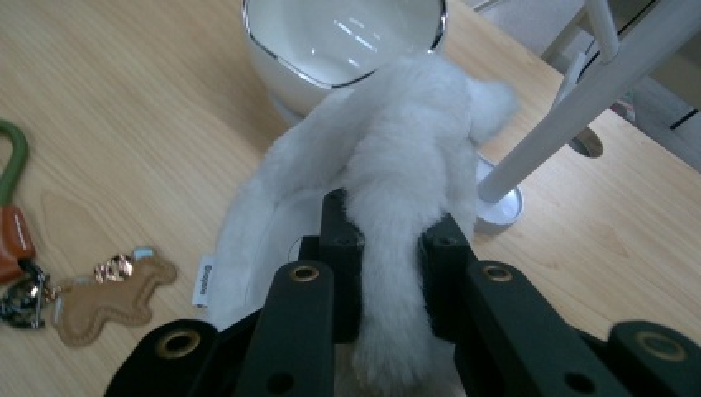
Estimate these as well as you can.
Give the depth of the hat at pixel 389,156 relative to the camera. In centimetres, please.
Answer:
Maybe 9.1 cm.
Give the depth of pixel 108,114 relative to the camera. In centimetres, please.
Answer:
Maybe 24.3 cm.
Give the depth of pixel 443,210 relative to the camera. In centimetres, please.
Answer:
Maybe 9.2 cm.
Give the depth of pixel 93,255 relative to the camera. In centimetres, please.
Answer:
Maybe 19.6 cm.
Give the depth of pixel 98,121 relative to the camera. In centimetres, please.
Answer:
Maybe 23.8 cm.
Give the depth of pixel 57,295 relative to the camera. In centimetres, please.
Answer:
Maybe 17.9 cm.
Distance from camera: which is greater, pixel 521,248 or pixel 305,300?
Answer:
Pixel 521,248 is the farther one.
